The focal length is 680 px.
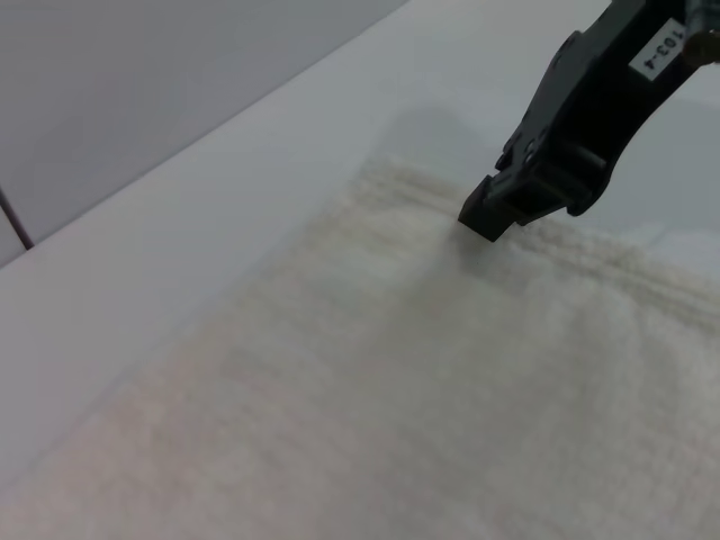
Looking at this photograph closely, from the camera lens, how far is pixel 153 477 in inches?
9.78

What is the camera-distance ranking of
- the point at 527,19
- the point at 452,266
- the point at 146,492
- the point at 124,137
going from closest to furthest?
the point at 146,492 → the point at 452,266 → the point at 124,137 → the point at 527,19

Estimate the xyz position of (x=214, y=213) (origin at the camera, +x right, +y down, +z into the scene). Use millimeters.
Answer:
(-71, -31, 353)

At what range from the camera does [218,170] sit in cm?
37.9

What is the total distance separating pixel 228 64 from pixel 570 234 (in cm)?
21.0

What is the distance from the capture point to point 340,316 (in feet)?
0.958

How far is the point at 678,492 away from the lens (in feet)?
0.728

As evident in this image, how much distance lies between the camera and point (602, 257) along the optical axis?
11.74 inches

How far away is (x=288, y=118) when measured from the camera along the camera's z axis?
1.337 feet

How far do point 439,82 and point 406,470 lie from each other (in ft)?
0.846

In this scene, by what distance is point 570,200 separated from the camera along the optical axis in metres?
0.236

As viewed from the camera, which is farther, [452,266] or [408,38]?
[408,38]

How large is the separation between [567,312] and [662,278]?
4.4 centimetres

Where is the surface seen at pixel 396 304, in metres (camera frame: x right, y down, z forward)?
(0.019, 0.013, 0.293)

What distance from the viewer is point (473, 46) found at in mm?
441

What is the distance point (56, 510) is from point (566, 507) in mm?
174

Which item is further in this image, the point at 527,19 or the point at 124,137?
the point at 527,19

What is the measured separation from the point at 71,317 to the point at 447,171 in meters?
0.195

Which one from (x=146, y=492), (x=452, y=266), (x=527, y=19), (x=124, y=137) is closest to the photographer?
(x=146, y=492)

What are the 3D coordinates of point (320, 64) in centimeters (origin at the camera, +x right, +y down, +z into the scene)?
(-2.1, -13.5, 44.7)

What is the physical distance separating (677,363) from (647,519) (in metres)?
0.065

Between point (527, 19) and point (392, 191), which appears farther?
point (527, 19)

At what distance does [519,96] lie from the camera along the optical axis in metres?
0.394
